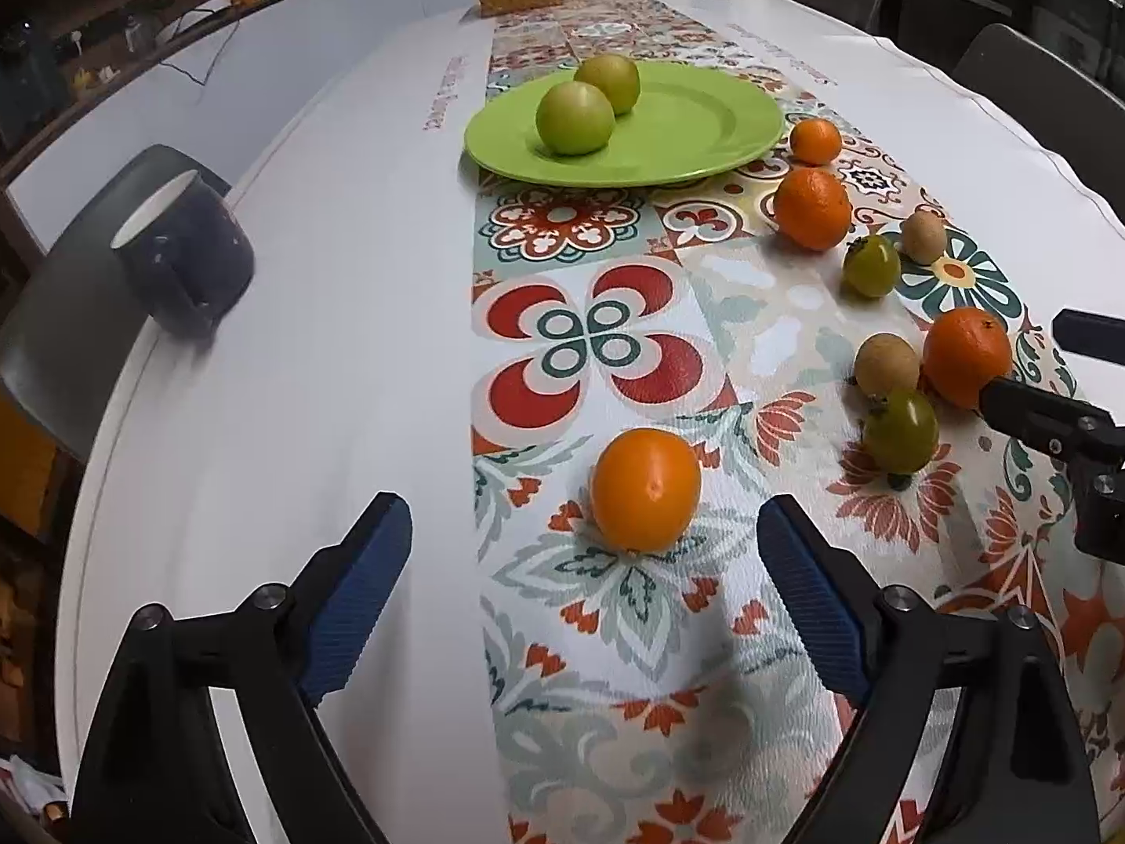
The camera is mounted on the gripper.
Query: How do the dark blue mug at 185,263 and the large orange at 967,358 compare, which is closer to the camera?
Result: The large orange is the nearer one.
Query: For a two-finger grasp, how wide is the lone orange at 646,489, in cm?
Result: That'd be about 3.2 centimeters.
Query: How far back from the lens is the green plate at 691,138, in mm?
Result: It's about 287 millimeters away.
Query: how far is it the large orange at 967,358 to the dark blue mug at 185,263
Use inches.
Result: Looks like 15.4 inches.
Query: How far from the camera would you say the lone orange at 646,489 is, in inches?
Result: Roughly 5.0 inches from the viewpoint.
